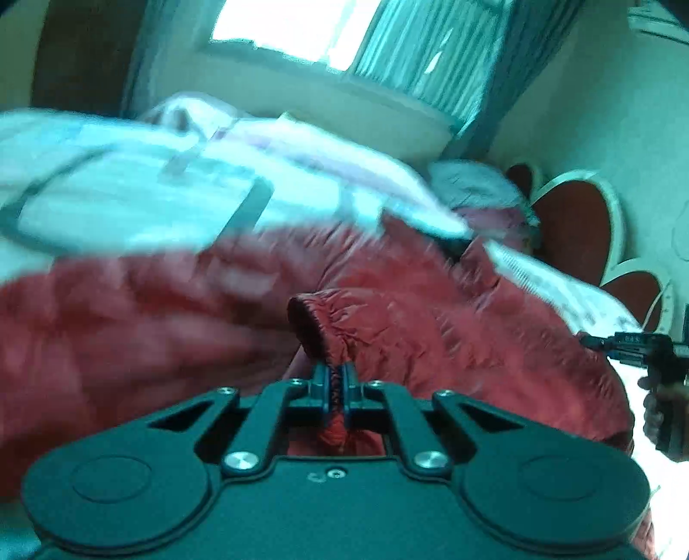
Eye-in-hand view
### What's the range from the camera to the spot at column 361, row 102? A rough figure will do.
Around 151 cm.

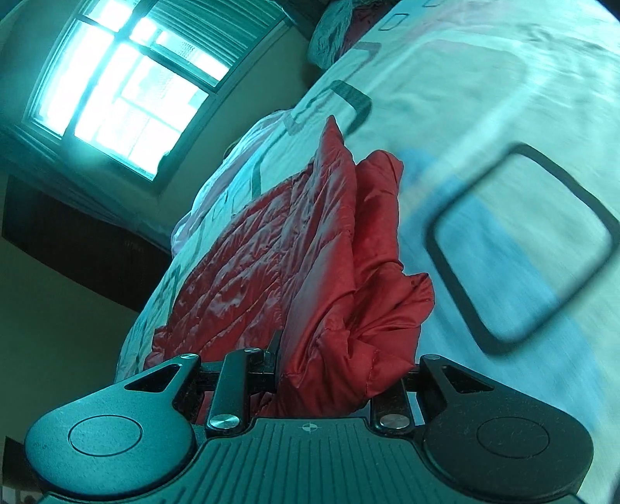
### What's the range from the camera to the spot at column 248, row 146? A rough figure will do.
Around 76 cm.

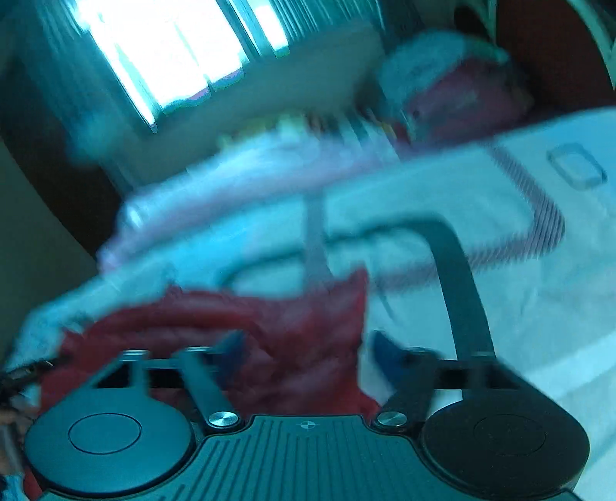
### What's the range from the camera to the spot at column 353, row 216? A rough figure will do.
Around 28 cm.

